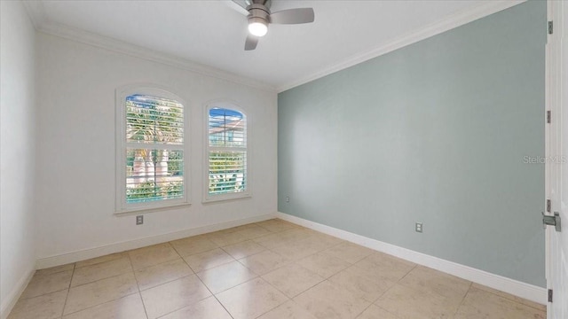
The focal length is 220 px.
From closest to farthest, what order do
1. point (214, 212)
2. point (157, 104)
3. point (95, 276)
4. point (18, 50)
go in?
point (18, 50) → point (95, 276) → point (157, 104) → point (214, 212)

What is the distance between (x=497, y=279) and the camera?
213 centimetres

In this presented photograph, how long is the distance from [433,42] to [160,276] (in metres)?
4.06

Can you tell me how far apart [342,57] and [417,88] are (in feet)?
3.96

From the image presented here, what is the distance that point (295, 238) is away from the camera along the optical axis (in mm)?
3512

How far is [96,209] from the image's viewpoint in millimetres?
2822

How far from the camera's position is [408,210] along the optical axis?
276 centimetres

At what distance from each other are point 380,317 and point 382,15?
2.92 meters

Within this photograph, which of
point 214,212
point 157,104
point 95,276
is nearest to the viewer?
point 95,276

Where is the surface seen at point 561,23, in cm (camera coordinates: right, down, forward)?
(109, -54, 87)

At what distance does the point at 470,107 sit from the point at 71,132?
4.56 meters

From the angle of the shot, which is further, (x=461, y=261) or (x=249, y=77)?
(x=249, y=77)

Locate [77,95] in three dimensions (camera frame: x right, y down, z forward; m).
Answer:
(-2.54, -0.79, 2.71)

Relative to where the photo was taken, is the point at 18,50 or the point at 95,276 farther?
the point at 95,276

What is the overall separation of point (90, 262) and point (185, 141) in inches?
76.3

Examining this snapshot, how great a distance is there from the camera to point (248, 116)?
4328mm

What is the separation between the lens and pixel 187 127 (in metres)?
3.56

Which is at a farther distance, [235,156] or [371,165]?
[235,156]

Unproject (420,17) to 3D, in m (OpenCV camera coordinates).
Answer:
(1.49, -1.56, 2.40)

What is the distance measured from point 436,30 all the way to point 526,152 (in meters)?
1.57

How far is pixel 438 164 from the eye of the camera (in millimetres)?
2521

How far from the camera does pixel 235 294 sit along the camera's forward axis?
2.07 metres

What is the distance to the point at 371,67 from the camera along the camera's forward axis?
314 cm
